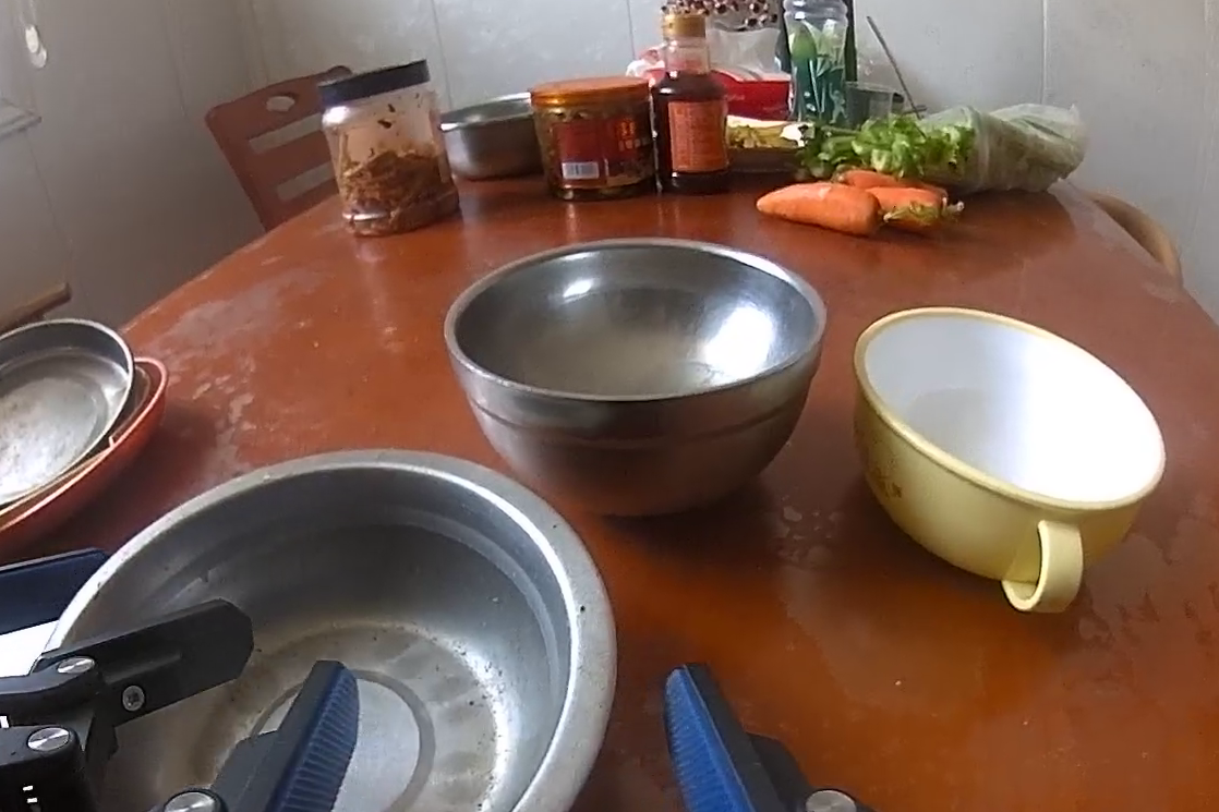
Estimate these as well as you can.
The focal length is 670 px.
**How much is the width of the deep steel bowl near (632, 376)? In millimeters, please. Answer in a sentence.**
From the image, the width of the deep steel bowl near (632, 376) is estimated at 96 millimeters.

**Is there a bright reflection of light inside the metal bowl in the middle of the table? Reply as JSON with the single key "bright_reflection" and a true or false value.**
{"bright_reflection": true}

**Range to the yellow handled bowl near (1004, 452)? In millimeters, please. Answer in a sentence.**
The estimated depth of the yellow handled bowl near (1004, 452) from the camera is 201 millimeters.

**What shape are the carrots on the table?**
The carrots are long and tapered, narrowing towards one end.

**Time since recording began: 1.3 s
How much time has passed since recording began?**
1.3 s have passed since recording began.

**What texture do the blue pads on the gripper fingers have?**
The blue pads have a ribbed texture of fine parallel ridges.

